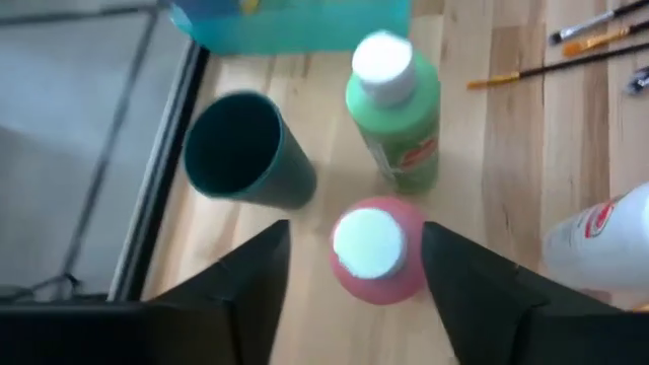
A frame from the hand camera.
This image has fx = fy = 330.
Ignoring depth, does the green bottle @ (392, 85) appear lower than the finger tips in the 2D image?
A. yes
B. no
B.
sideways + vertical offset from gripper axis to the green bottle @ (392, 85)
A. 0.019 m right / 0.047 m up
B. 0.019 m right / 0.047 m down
A.
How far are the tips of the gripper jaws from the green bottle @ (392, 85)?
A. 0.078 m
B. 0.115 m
A.
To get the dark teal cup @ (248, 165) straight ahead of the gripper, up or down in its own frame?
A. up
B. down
B.
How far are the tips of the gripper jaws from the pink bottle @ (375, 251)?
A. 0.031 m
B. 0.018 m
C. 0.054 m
B.
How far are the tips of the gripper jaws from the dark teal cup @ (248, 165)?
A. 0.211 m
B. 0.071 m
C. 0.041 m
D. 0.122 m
A.
